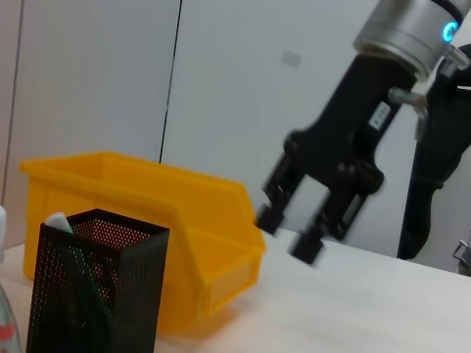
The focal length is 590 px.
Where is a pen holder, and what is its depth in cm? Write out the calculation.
Position in the image: (98, 277)
Opposite edges: (34, 277), (160, 292)
Span in the image = sqrt((160 - 34)^2 + (292 - 277)^2) = 127 px
Physical span: about 9.5 cm
Distance = focal length * physical span / span in the image = 590 * 9.5 / 127 = 44.1 cm
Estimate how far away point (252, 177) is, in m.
0.981
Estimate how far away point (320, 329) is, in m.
0.585
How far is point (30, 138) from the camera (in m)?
0.692
